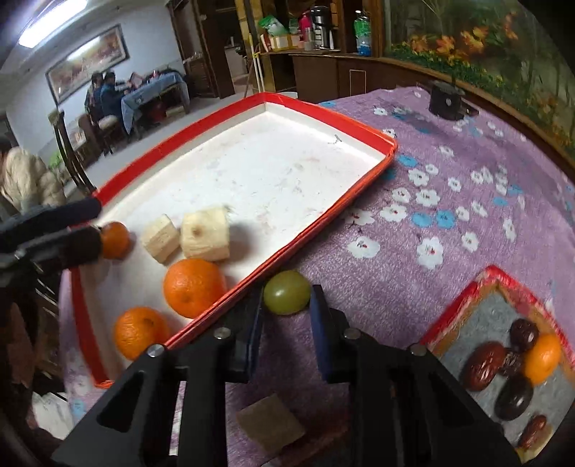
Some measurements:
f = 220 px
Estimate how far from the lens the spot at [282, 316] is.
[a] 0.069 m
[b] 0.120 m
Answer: [b]
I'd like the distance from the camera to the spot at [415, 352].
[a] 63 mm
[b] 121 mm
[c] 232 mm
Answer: [a]
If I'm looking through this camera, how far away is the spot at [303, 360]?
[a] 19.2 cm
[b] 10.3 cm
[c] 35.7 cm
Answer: [b]
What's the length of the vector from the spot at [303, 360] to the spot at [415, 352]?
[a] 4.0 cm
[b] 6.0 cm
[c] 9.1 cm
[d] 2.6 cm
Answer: [b]
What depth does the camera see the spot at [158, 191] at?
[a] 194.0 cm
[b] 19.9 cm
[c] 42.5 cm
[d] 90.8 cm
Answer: [b]
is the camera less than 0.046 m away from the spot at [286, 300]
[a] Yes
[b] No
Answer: [b]
